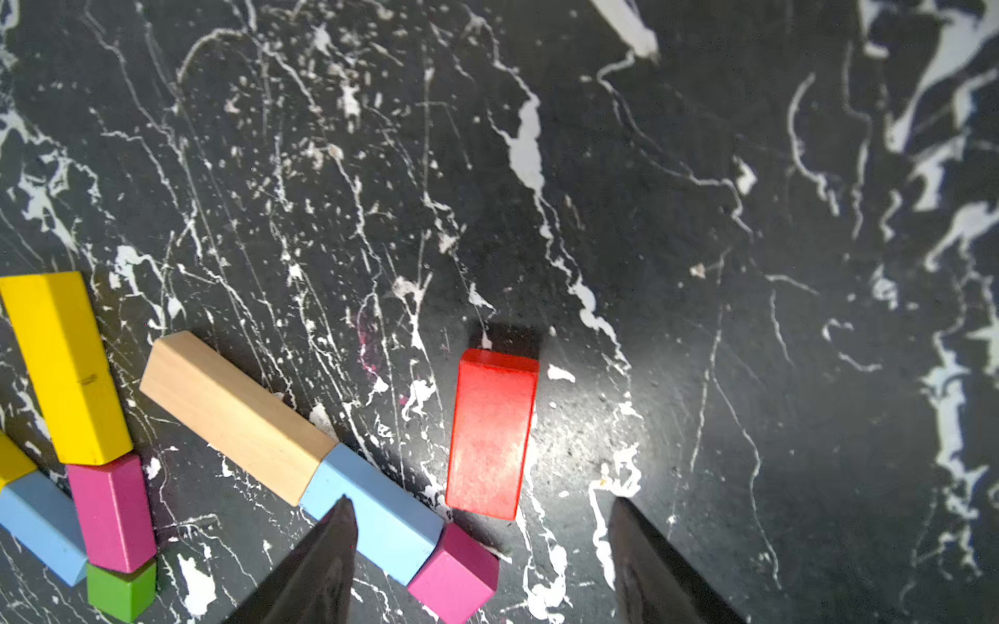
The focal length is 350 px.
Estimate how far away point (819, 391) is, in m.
0.124
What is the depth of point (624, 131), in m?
0.118
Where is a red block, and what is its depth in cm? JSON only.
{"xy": [497, 378], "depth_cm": 12.7}
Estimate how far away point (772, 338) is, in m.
0.123
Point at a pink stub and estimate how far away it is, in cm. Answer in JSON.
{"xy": [109, 488], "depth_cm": 17.9}
